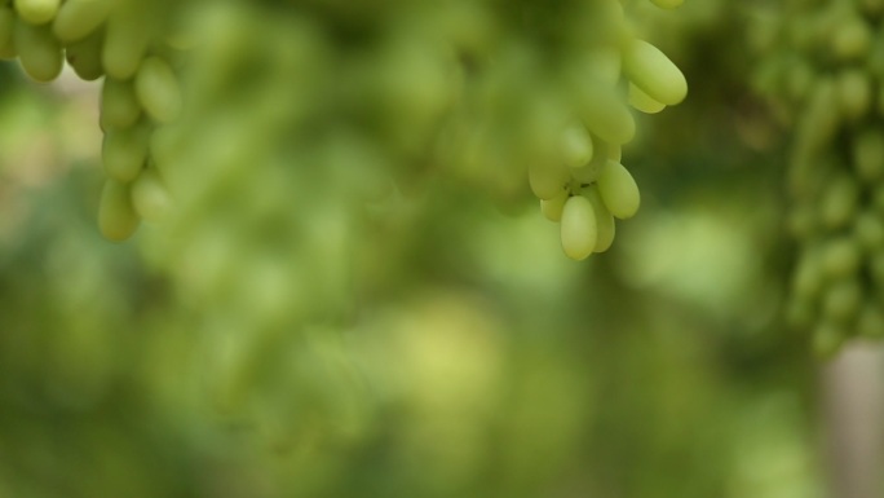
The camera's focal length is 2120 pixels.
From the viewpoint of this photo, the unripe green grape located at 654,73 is 60.6 cm away.
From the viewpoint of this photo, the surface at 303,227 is 58.8 cm away.
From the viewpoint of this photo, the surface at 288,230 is 58.9 cm away.
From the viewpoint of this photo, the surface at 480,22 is 60.9 cm away.
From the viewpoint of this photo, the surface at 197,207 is 59.4 cm away.
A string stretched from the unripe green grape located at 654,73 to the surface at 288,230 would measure 11.4 cm.
